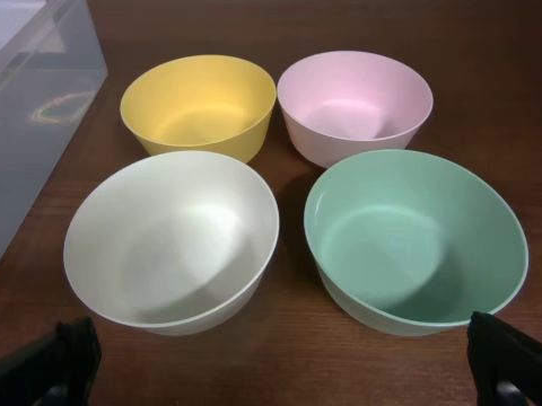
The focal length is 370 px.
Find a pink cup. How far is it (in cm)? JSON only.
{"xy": [353, 96], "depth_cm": 33.9}
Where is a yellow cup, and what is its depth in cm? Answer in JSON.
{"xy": [195, 106], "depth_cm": 34.1}
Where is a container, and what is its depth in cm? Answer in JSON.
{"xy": [12, 71], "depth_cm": 23.2}
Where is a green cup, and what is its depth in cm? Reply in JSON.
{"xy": [417, 240], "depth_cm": 24.8}
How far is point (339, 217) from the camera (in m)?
0.253
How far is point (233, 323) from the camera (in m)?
0.218
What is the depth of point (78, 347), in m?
0.086
